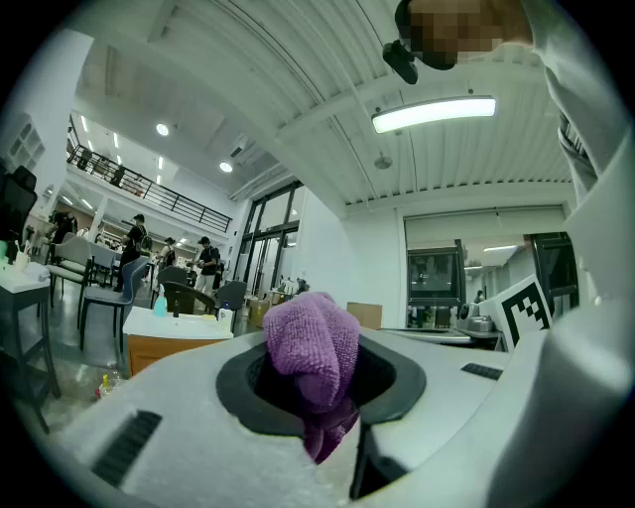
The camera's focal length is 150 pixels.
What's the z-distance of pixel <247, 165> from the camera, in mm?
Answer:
4821 millimetres
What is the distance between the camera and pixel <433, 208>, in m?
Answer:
2.210 metres
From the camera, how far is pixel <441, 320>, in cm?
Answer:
183.6 centimetres
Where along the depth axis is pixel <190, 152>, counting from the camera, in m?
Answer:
3.785 metres
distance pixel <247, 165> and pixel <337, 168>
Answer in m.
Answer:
4.419 metres
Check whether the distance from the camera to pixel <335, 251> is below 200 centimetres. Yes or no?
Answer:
no
